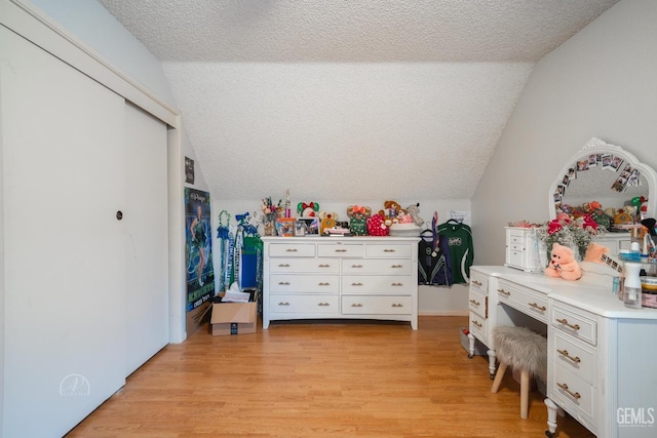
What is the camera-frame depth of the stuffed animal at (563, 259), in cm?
185.2
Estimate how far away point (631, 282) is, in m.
1.28
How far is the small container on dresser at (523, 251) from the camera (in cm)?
211.7
